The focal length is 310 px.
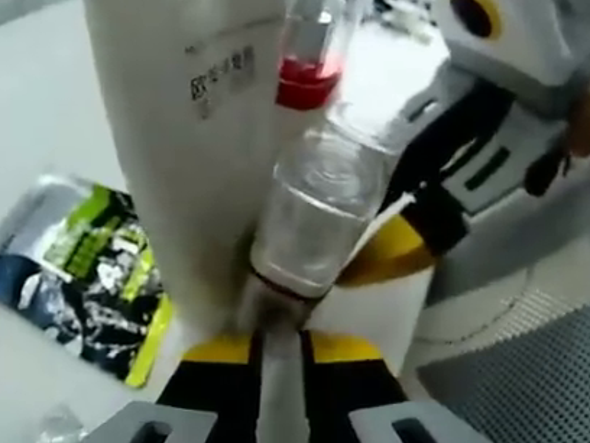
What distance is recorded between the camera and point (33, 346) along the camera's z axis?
0.117 meters

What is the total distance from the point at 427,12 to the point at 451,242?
4.133 ft

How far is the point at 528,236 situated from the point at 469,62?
0.409 ft

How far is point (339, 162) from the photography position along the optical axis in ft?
0.244

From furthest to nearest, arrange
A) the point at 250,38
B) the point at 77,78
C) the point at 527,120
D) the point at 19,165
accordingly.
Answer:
the point at 77,78
the point at 19,165
the point at 527,120
the point at 250,38

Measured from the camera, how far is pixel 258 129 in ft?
0.241

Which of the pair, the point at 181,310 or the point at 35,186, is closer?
the point at 181,310

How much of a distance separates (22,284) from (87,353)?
67 millimetres

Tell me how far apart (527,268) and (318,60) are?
0.191 m

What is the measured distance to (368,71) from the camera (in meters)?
0.449

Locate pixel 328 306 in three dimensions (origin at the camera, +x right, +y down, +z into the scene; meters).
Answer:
(0.021, 0.052, 0.183)

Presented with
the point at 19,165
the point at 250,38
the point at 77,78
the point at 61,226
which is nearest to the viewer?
the point at 250,38

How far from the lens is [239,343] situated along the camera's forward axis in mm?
101

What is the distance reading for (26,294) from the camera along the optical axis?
13.1cm

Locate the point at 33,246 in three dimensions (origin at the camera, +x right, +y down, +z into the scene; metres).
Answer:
(-0.173, 0.021, 0.150)

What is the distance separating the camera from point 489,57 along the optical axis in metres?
0.099

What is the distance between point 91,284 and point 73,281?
14 mm

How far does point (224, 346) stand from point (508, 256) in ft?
0.632

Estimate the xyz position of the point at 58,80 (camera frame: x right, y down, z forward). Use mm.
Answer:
(-305, -180, 280)

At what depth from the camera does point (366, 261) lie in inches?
5.24

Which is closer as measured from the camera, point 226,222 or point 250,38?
point 250,38

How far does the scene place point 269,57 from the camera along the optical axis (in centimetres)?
6.2

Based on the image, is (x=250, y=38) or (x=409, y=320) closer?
(x=250, y=38)
